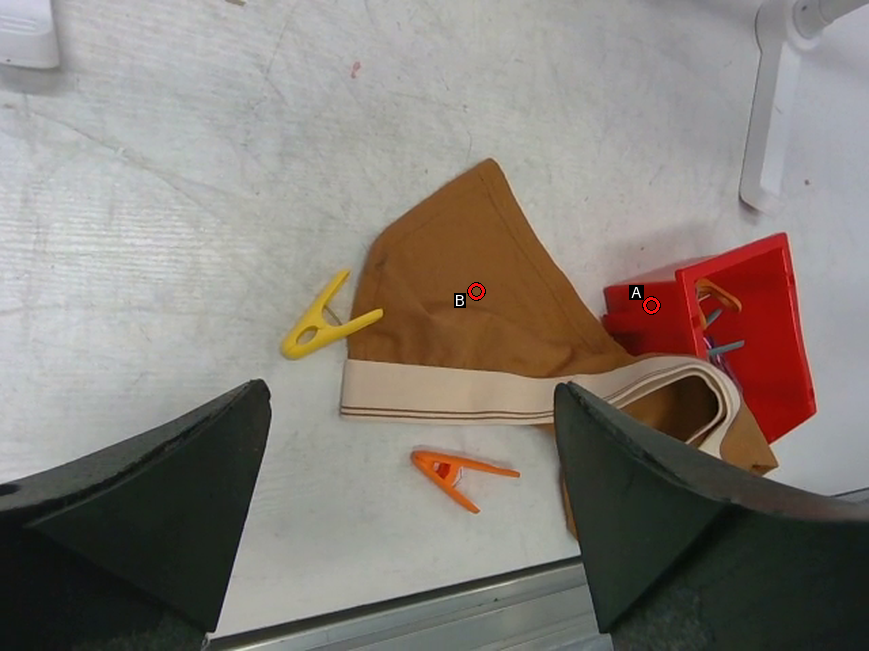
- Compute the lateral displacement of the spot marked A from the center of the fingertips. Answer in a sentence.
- For the fingers to line up with the spot marked A, the hand should shift 15.3 centimetres to the right.
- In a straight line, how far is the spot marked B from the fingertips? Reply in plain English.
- Straight-line range from the fingertips to the spot marked B: 20.9 centimetres.
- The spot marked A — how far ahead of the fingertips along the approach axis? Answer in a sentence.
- The fingertips would draw level with the spot marked A after a forward move of 16.5 centimetres.
